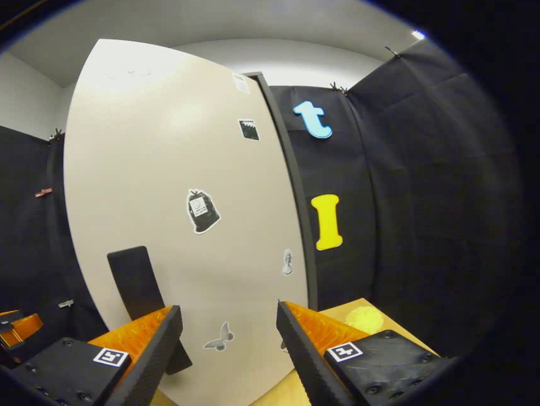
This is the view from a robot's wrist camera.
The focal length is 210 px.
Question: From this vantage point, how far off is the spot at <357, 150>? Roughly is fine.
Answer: approx. 0.48 meters

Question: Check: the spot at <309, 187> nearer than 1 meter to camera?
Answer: yes

